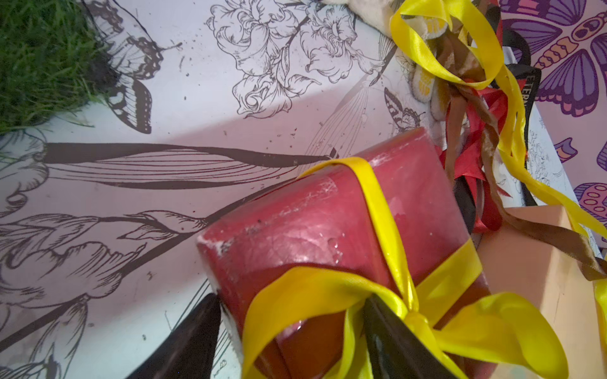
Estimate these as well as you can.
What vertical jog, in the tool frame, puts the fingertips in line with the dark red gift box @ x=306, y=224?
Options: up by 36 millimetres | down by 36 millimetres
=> up by 36 millimetres
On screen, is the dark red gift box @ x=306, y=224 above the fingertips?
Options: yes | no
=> yes
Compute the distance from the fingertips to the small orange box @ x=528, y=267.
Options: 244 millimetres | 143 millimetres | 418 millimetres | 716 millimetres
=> 244 millimetres
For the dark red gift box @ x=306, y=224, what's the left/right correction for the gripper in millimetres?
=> right by 5 millimetres
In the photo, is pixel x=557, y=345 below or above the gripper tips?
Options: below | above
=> below
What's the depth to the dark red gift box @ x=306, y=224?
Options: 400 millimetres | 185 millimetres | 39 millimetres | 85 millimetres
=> 85 millimetres
